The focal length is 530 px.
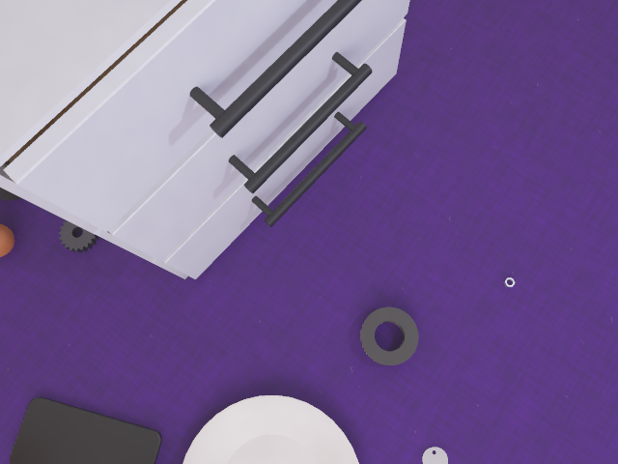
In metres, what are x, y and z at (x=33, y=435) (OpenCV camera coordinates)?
(-0.295, 0.218, 0.570)

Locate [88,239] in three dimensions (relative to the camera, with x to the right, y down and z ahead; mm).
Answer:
(-255, 8, 615)

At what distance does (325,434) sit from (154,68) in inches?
15.95

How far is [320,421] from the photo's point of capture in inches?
21.46

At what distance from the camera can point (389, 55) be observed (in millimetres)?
578

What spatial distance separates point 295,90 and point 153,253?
188 mm

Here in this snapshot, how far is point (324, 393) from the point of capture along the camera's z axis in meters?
0.568

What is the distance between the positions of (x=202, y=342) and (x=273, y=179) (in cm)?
19.9

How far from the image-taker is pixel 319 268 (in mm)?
601

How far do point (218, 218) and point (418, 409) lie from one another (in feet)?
0.953

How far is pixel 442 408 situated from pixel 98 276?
413 mm

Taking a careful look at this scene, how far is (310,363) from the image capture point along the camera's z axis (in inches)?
22.70

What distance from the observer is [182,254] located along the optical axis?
0.516 m

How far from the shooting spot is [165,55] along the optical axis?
292mm

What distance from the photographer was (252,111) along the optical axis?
419 millimetres

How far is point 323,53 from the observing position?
446 millimetres

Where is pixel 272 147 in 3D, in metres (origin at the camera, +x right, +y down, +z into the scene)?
(-0.034, -0.081, 0.503)
